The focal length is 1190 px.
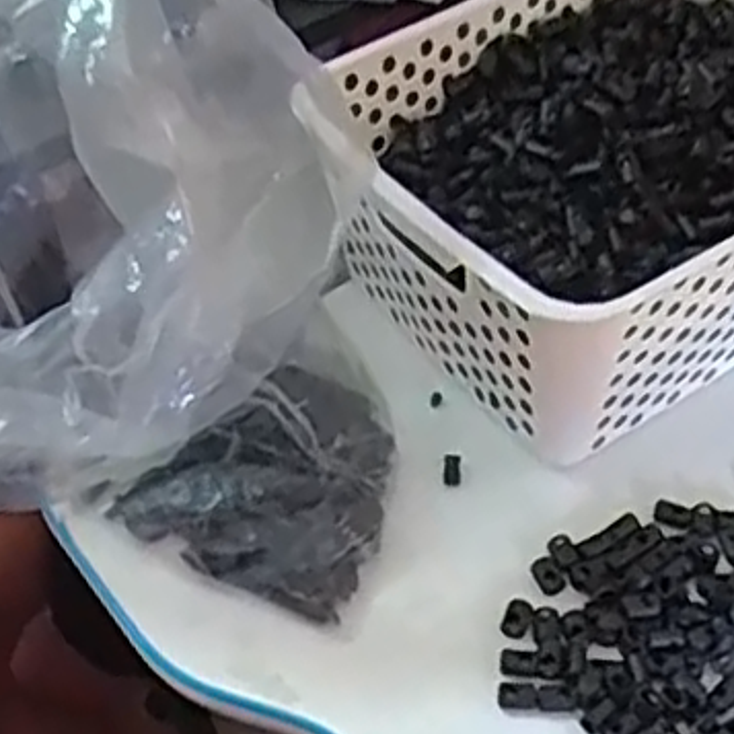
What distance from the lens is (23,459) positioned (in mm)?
454

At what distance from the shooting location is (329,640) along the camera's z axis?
1.599ft

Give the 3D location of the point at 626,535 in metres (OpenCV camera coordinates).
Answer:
(0.111, 0.073, 0.510)

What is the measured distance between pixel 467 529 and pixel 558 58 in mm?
258

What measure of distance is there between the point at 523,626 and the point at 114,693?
72.1 centimetres

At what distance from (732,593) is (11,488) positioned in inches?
11.61

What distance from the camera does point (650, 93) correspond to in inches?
23.44

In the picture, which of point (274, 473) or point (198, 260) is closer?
point (198, 260)

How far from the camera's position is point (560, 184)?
22.30 inches

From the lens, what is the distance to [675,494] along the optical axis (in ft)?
1.73

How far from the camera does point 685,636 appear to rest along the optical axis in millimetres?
471

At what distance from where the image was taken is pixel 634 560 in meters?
0.50

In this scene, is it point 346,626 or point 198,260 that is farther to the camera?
point 346,626

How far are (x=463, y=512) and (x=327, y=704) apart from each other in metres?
0.11

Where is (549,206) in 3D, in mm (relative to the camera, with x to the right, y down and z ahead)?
(85, -73, 564)

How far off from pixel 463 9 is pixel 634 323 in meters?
0.23

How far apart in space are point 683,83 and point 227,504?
1.020 feet

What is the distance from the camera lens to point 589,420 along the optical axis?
0.52 m

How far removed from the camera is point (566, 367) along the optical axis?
1.612ft

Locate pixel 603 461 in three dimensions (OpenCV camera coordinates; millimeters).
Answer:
(107, 44, 539)

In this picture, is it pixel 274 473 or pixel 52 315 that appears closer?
pixel 52 315
